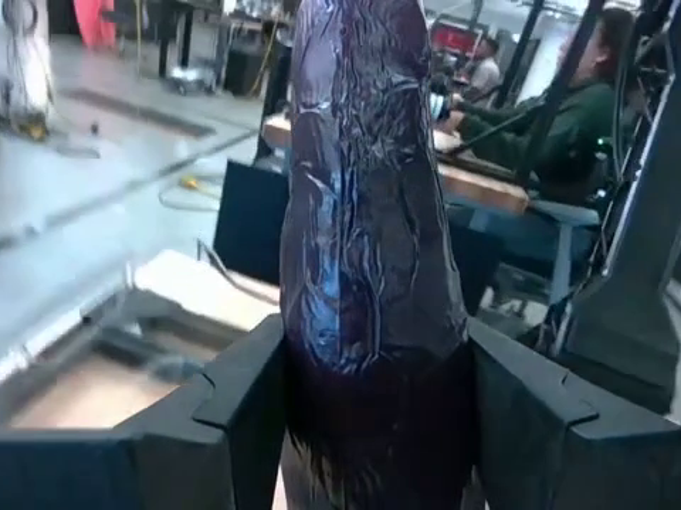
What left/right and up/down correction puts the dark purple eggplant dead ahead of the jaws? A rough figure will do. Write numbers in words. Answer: Zero centimetres to the left and three centimetres up
